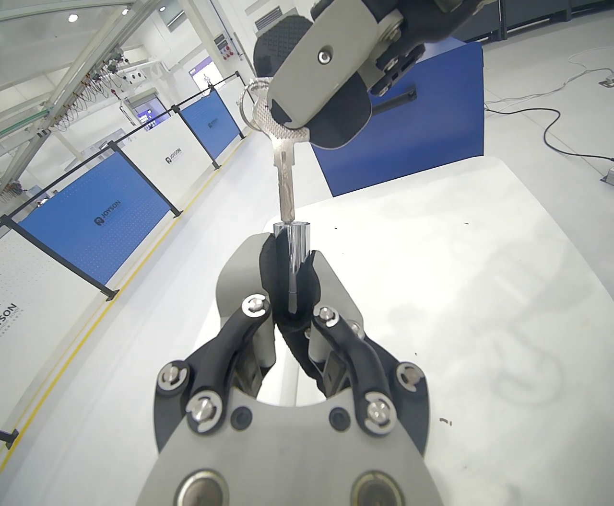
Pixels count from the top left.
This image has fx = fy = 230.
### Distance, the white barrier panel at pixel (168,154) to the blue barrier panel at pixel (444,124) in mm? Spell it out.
Three thousand nine hundred sixty-two millimetres

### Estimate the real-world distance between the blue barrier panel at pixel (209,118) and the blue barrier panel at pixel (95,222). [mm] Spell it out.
Two thousand nine hundred ninety millimetres

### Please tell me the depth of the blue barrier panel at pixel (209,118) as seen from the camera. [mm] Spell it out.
Four thousand three hundred fourteen millimetres

